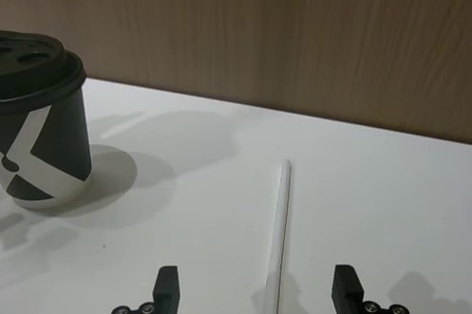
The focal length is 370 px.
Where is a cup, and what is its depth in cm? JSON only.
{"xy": [20, 123], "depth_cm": 22.3}
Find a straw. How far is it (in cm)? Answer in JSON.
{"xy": [280, 229], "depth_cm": 27.5}
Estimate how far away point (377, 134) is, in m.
0.370
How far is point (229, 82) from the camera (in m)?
0.395
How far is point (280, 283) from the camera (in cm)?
24.3
